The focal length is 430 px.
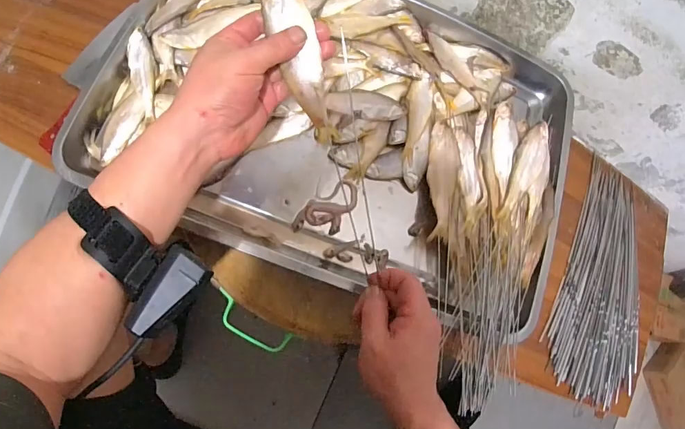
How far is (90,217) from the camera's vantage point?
248mm

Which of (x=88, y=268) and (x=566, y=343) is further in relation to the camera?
(x=566, y=343)

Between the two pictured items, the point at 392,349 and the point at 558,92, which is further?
the point at 558,92

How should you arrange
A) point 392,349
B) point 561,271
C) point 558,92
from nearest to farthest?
1. point 392,349
2. point 558,92
3. point 561,271

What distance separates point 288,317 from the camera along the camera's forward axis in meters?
0.451

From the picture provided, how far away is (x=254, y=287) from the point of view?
447 mm

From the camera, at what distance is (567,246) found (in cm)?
62.1

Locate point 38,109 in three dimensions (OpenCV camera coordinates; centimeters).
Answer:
(-45.2, -16.2, 49.8)

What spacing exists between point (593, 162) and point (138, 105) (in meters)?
0.725

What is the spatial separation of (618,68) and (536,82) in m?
0.135

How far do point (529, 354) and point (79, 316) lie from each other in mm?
574

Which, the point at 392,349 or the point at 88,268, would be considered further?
the point at 392,349

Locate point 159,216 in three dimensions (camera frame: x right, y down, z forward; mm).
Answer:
(-129, 0, 278)

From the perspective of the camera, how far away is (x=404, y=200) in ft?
1.687

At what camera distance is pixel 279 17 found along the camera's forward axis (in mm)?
302

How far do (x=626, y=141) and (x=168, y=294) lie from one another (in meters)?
0.726

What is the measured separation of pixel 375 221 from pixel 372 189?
0.037 meters

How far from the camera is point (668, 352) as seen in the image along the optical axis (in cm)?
95.7

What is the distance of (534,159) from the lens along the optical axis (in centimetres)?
45.1

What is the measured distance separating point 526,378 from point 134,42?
2.312 feet

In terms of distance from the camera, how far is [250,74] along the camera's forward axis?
28.2cm

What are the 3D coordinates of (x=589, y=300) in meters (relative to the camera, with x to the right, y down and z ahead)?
(0.398, 0.134, 0.590)

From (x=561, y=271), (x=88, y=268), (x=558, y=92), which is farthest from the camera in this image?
(x=561, y=271)
